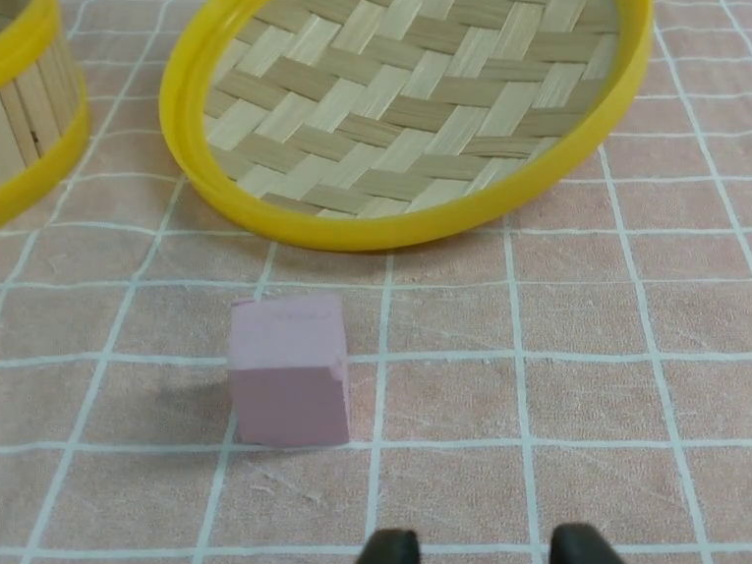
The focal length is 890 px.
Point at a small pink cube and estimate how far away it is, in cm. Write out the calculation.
Pixel: (290, 353)
Edge pixels: (286, 298), (290, 446)
Apparent size = √((290 − 286)² + (446 − 298)²) = 148 px
Actual size ≈ 4.8 cm
Distance from the camera = focal length × actual size / apparent size = 890 × 4.8 / 148 = 28.9 cm
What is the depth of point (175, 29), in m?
0.521
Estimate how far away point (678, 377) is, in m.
0.310
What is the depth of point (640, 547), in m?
0.260
